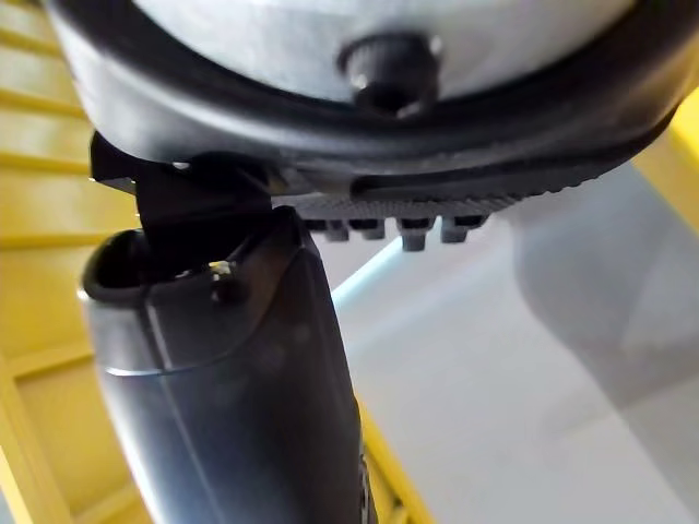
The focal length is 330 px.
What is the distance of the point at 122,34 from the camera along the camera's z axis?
48 millimetres

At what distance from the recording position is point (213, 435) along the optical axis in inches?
2.61

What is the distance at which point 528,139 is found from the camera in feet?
0.220

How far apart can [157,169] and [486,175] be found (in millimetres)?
72

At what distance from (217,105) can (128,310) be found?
1.58 inches

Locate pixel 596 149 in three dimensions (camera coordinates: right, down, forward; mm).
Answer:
(48, -24, 67)

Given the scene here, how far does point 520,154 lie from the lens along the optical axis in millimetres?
70

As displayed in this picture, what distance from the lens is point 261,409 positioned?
6.4 cm

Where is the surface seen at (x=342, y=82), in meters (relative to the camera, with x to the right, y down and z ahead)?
(-0.003, -0.036, 0.064)

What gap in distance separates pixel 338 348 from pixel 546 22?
0.246 ft

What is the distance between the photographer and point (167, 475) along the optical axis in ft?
0.249

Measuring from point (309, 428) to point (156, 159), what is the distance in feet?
0.221

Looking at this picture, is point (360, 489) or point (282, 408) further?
point (360, 489)

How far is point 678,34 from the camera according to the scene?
0.051 m

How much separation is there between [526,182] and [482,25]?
1.40 inches

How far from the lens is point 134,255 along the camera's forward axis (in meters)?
0.078

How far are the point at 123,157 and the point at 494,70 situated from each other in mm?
76

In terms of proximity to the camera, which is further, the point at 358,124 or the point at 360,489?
the point at 360,489

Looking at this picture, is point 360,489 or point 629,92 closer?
point 629,92

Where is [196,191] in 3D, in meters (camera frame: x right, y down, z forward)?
(-0.032, -0.015, 0.067)

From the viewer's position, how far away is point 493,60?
0.062 m
